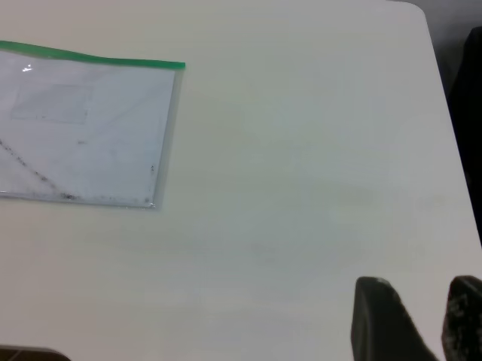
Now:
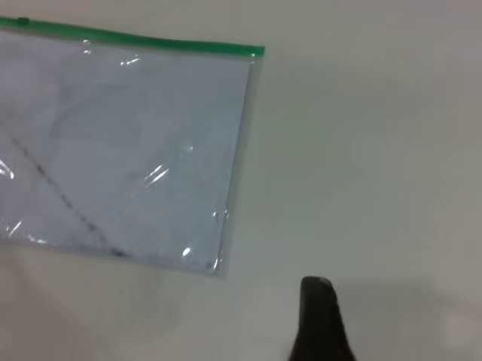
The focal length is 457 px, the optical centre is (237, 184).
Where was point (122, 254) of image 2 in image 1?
[70, 197]
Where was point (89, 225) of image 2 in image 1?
[42, 177]
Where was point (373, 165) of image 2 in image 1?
[267, 132]
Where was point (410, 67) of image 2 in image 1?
[287, 76]
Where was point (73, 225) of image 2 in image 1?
[27, 178]
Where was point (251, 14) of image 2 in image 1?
[174, 44]
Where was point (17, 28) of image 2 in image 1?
out of view
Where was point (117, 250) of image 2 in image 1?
[66, 194]
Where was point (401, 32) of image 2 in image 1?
[279, 57]
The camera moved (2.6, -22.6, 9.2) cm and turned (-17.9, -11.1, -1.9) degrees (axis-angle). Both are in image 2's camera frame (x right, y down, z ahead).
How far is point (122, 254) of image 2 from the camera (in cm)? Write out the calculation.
In image 1: (70, 197)
Lens distortion: small
With the camera's turn undone = (70, 197) rotated by (17.9, 11.1, 1.9) degrees = (163, 49)
Shift in y = 49 - 254 = -205 px
Pixels from centre = 49 - 184 = -135 px
Depth = (focal length * move down - pixels from centre * move ahead) / shift = (457 * (-22.6) - (-135) * 9.2) / (-205) = (-10328.2 - (-1242)) / (-205) = -9086.2 / (-205) = 44.3 cm
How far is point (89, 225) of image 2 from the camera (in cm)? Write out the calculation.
In image 1: (42, 177)
Lens distortion: small
With the camera's turn undone = (42, 177) rotated by (17.9, 11.1, 1.9) degrees = (135, 28)
Shift in y = 28 - 225 = -197 px
Pixels from centre = 28 - 184 = -156 px
Depth = (focal length * move down - pixels from centre * move ahead) / shift = (457 * (-22.6) - (-156) * 9.2) / (-197) = (-10328.2 - (-1435.2)) / (-197) = -8893 / (-197) = 45.1 cm
